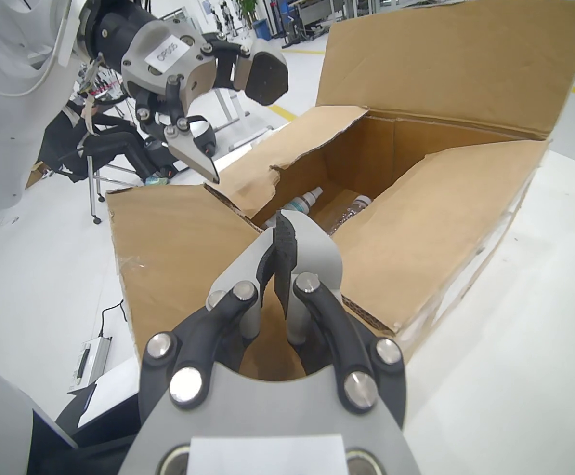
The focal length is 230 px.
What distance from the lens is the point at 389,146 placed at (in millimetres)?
323

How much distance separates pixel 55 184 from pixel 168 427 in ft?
15.729

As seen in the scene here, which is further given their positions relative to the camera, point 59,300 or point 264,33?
point 264,33

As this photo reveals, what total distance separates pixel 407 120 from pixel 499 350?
0.282 meters

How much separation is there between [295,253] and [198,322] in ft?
0.146

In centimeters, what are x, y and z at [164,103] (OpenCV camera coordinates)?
(-9.7, -10.5, 17.0)

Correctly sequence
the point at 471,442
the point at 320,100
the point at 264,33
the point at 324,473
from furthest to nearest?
the point at 264,33, the point at 320,100, the point at 471,442, the point at 324,473

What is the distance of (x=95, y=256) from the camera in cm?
167.1

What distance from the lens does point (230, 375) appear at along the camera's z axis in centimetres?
6.2

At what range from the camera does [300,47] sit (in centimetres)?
413.7

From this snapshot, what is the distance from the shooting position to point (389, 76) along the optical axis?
0.925ft

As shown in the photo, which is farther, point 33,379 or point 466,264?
point 33,379

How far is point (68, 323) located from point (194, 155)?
1794 millimetres

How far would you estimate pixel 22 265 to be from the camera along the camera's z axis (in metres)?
1.910

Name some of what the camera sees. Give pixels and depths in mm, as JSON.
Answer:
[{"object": "small white-capped bottle", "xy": [306, 198], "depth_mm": 389}]

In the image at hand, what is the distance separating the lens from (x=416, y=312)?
0.142 m

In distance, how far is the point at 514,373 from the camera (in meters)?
0.224

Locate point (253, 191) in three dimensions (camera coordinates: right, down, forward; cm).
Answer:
(-4.2, -5.3, 26.6)
